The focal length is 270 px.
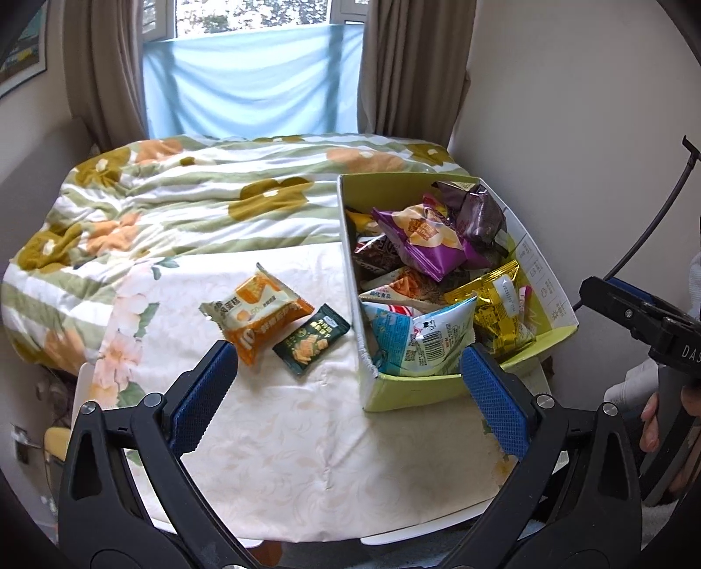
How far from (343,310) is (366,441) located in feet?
0.599

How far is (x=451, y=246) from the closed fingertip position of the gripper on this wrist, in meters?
0.191

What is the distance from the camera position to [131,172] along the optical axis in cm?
80.6

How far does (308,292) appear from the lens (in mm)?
395

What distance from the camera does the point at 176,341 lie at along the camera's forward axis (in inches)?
12.39

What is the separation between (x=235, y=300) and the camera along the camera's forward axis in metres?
0.307

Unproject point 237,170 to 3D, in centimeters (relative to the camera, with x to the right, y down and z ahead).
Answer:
(-43.1, -37.7, 91.9)

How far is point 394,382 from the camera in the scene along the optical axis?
19.5 cm

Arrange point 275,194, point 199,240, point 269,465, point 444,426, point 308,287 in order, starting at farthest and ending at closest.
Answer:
point 275,194 → point 199,240 → point 308,287 → point 444,426 → point 269,465

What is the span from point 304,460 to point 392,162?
3.237ft

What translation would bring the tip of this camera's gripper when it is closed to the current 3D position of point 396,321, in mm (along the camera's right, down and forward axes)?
(42, 13, 107)

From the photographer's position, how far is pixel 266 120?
1220mm

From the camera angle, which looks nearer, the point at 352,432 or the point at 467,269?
the point at 352,432

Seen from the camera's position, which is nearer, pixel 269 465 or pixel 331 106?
pixel 269 465

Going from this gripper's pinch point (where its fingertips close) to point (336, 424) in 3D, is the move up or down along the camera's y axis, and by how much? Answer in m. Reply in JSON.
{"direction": "down", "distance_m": 0.143}

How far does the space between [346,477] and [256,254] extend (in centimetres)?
37.2

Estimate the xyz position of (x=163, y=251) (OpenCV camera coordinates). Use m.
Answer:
(-0.550, -0.053, 0.653)

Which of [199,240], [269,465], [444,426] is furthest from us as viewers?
[199,240]

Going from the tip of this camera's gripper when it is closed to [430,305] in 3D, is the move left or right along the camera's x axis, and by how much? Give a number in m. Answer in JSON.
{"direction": "right", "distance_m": 0.088}

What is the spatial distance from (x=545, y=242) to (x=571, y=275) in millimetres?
164

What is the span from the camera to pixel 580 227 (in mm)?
587

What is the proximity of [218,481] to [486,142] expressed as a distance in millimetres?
1376

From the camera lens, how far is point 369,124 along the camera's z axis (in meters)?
1.238

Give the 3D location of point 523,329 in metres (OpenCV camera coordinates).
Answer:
(0.188, 0.066, 0.244)

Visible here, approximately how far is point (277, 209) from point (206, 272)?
417 millimetres

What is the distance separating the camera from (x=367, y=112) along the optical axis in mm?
1156

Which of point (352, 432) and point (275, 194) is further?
point (275, 194)
